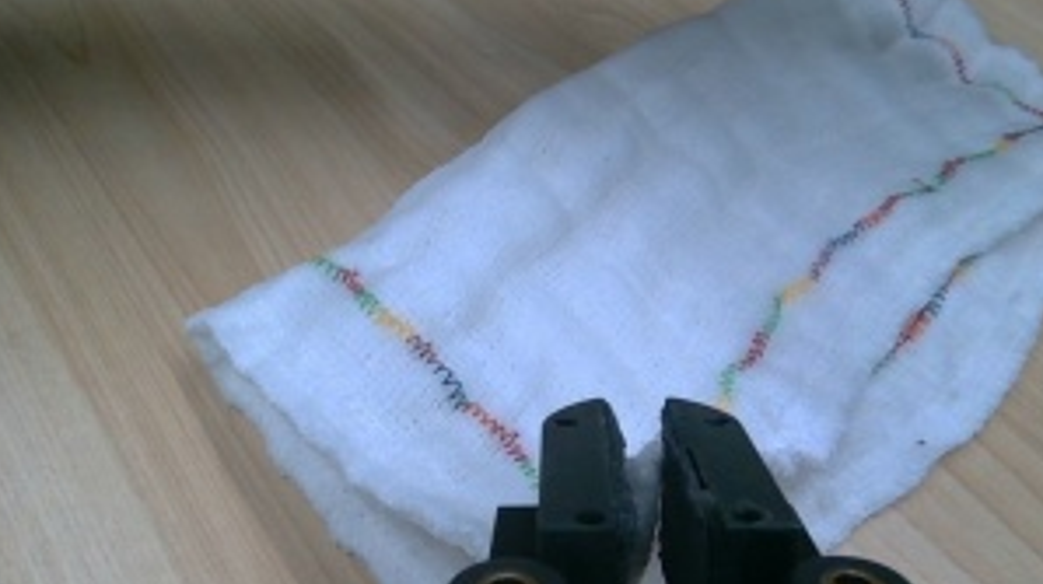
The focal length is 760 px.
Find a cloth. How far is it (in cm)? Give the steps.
Location: (757, 229)
Opposite edges: (566, 81), (854, 523)
Apparent size = √((854 - 566)² + (523 - 81)²) = 528 px
True size ≈ 14.0 cm
Distance from the camera = focal length · true size / apparent size = 760 · 14.0 / 528 = 20.2 cm
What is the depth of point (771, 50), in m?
0.240
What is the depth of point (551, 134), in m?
0.200
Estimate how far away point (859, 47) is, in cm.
25.0
